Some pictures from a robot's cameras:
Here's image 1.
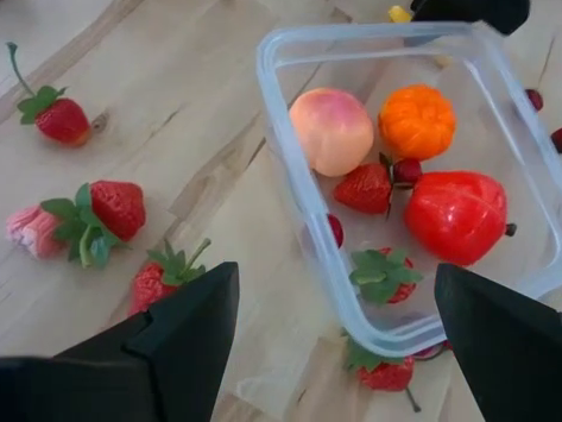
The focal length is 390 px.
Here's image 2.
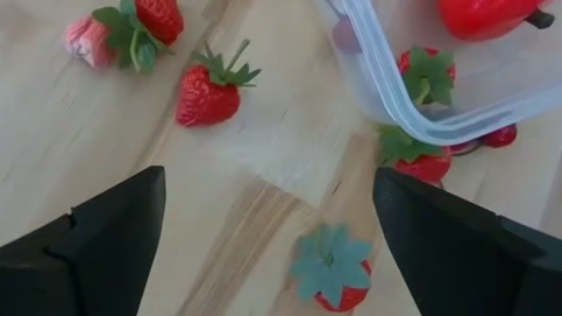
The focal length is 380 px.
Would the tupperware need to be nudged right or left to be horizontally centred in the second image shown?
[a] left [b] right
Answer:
[a]
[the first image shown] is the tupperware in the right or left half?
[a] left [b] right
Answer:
[b]
